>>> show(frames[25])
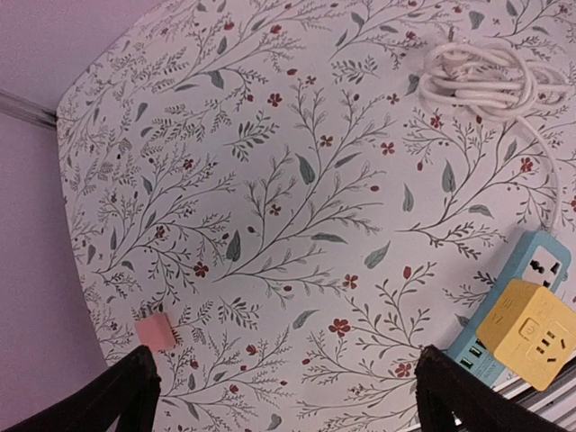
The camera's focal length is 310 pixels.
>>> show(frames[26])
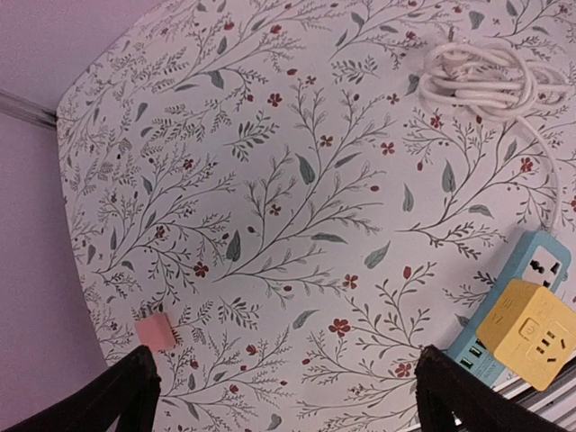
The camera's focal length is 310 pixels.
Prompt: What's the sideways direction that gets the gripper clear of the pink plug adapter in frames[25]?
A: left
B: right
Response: B: right

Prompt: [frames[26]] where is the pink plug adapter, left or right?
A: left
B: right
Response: A: left

